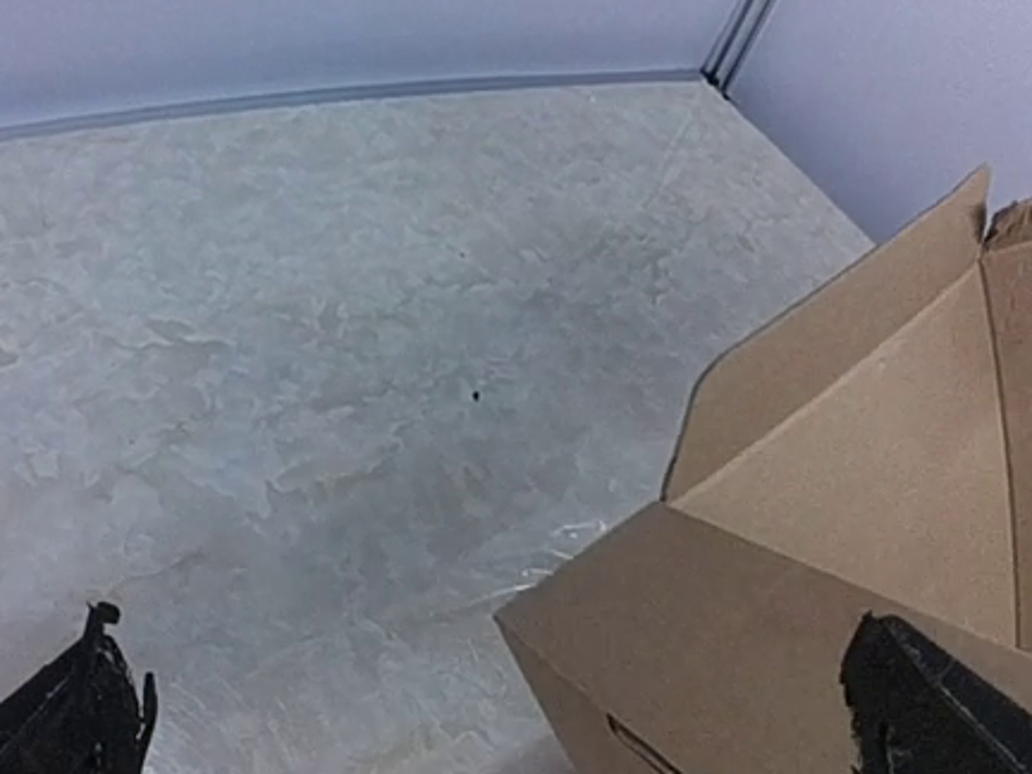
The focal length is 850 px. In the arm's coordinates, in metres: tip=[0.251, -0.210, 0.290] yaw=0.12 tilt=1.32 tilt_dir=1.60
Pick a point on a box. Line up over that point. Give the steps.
Box: pixel (899, 452)
Going straight down, the gripper lands: below the picture
Gap right in the picture ~ 0.186 m
Gap up in the picture ~ 0.123 m
Picture right, in the arm's axes = (cos(yaw), sin(yaw)) = (cos(0.12), sin(0.12)) = (0.993, 0.120)
Picture up, in the arm's axes = (-sin(yaw), cos(yaw)) = (-0.120, 0.993)
Move = gap right * picture right + gap up * picture up = 0.186 * (0.993, 0.120) + 0.123 * (-0.120, 0.993) = (0.170, 0.144) m
Target = tip + move = (0.251, -0.210) + (0.170, 0.144) = (0.421, -0.066) m
Distance to move = sqrt(0.170**2 + 0.144**2) = 0.223 m
Lined up before the move (within 0.02 m)? 0.223 >= 0.02, so no
